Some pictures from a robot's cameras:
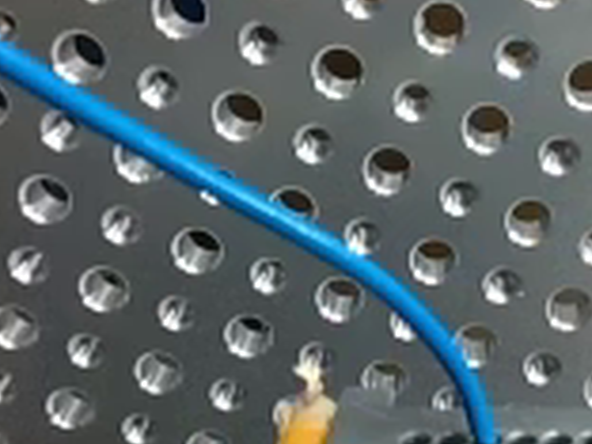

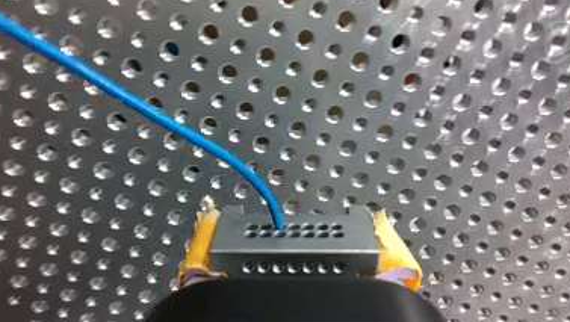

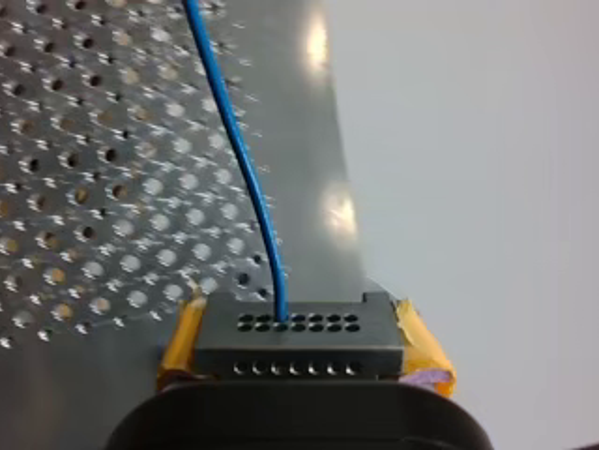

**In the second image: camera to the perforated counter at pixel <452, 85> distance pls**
226 mm

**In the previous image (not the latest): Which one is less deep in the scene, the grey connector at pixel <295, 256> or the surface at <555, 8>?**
the grey connector at pixel <295, 256>

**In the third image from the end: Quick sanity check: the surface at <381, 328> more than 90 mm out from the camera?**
yes

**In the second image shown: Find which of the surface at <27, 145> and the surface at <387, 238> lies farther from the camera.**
the surface at <27, 145>

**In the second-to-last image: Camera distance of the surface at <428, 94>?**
227 mm

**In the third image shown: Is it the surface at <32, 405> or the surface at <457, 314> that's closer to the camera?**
the surface at <32, 405>

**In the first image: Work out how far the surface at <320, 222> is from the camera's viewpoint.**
217 mm

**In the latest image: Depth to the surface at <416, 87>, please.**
364 mm

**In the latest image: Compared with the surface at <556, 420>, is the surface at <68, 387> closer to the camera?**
yes

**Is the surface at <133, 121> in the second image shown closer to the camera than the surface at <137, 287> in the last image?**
yes

